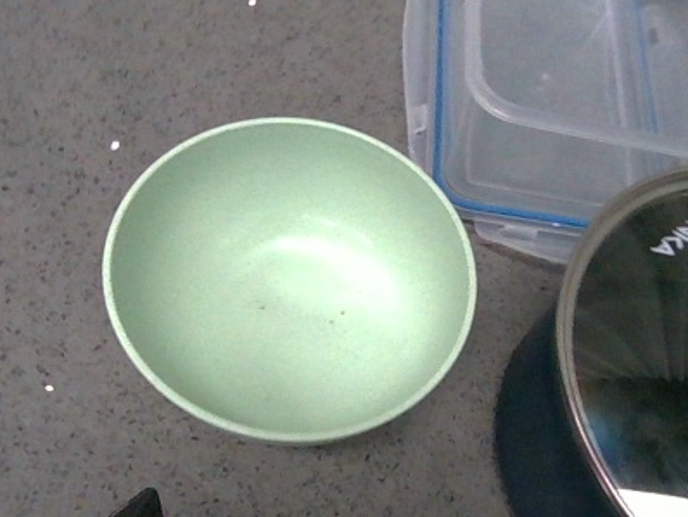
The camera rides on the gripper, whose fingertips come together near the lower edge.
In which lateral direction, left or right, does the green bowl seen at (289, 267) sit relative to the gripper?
Left.

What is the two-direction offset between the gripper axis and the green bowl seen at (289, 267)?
Left by 4.7cm, then down by 4.9cm.

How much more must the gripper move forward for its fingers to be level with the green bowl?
~20.5cm.

